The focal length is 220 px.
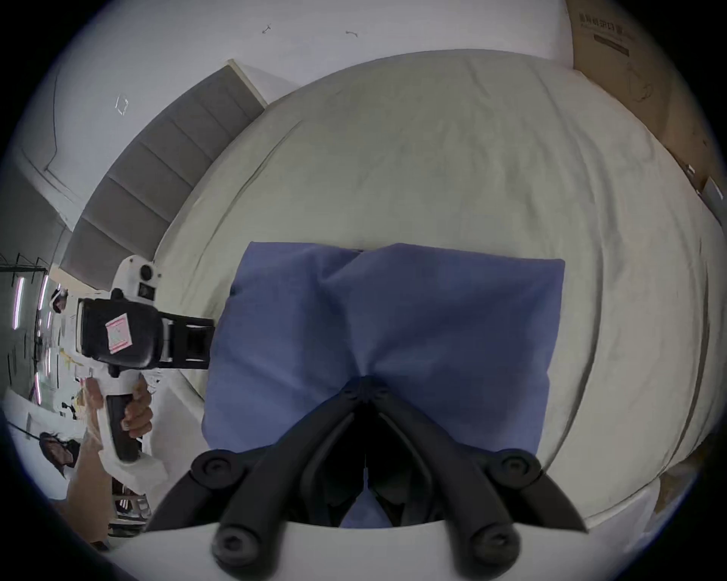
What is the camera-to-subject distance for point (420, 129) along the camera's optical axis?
0.210 metres

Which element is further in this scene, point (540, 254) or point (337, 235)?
point (337, 235)

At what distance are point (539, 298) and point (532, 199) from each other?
9.1cm

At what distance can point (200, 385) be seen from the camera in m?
0.187

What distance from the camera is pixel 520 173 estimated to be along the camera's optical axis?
0.142 metres

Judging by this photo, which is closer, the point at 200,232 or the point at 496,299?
the point at 496,299

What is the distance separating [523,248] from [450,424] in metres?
0.124

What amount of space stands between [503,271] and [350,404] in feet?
0.374

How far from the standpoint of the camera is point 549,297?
0.100 m

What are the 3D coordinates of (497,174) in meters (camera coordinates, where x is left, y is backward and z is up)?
(-0.121, -0.151, 0.105)

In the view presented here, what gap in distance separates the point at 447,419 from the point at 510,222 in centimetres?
14.1

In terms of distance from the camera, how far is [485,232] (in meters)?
0.137

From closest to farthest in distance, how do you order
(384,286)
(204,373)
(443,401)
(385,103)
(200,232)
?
(443,401)
(384,286)
(204,373)
(385,103)
(200,232)

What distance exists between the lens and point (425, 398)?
105 mm

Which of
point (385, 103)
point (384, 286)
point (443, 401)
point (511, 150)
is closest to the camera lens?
point (443, 401)

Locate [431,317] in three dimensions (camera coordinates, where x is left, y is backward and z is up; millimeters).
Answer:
(-38, -118, -15)

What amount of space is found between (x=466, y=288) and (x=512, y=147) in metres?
0.181

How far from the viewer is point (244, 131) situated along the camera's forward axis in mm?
642

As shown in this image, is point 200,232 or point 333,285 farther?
point 200,232

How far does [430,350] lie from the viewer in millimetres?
113

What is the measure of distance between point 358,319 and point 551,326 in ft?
0.394

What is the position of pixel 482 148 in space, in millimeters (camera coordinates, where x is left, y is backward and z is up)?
(-123, -167, 147)

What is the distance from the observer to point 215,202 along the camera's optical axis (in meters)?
0.362
